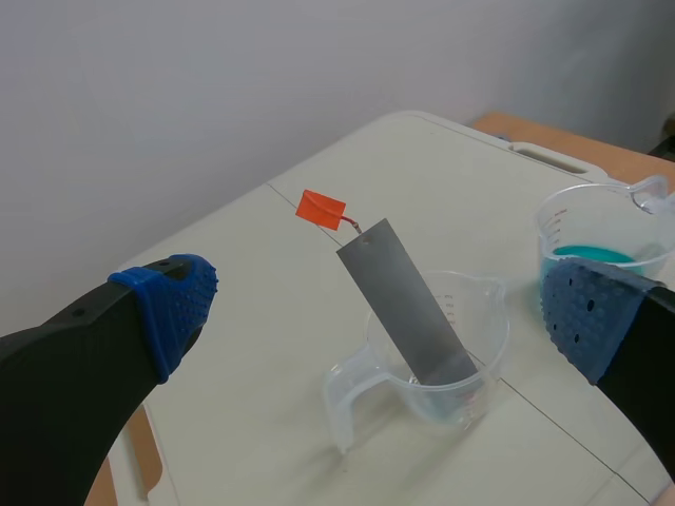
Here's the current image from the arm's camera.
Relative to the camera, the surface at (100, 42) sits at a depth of 0.542 m.
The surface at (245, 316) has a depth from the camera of 0.447 m.
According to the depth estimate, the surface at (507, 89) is 1.011 m from the camera.
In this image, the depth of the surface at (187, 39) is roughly 0.595 m.
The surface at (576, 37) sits 1.050 m from the camera.
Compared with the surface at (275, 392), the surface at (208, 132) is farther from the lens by 0.308 m.
